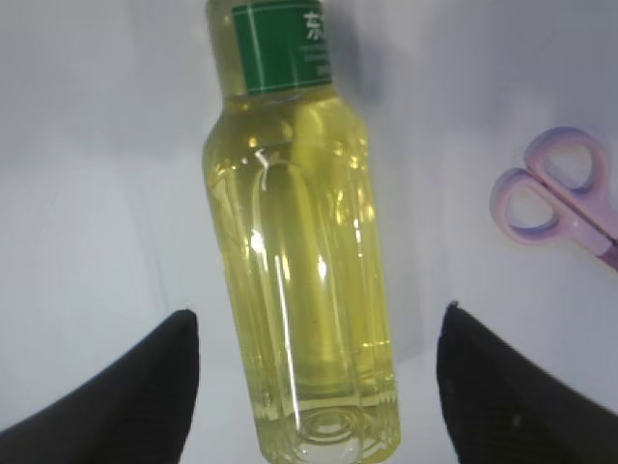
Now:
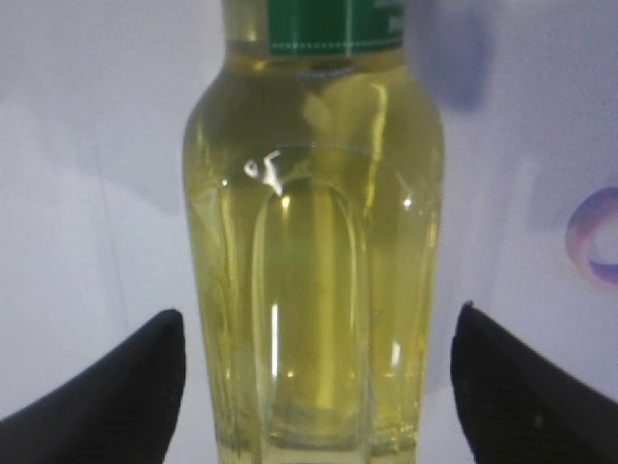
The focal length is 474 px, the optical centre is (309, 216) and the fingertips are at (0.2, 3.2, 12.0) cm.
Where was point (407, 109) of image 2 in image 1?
[339, 118]
